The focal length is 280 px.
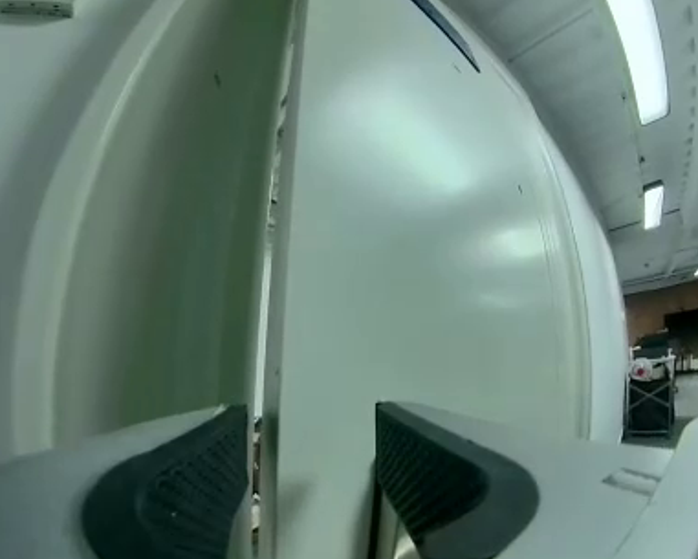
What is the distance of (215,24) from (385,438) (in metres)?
0.309

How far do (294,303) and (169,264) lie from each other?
0.074 m

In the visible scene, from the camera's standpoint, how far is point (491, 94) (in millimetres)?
470

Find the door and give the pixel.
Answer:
[319,358]

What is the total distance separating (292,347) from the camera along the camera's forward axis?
109mm

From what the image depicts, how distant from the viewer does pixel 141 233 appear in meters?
0.121

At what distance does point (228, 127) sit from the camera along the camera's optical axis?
15.9 cm

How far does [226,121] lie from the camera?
0.159 metres

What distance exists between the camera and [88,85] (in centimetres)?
10.3

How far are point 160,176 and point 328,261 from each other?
0.112 m

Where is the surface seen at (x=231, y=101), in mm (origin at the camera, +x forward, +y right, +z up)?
(163, -81, 128)

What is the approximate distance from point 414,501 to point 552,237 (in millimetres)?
648

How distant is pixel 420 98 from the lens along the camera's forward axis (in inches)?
7.82

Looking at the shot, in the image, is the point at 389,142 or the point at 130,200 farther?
the point at 389,142

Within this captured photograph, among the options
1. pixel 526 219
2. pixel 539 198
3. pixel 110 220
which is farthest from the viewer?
pixel 539 198

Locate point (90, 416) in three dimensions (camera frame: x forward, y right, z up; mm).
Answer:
(100, -134, -76)

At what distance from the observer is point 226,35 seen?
16.9 cm

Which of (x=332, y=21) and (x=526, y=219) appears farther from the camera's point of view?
(x=526, y=219)
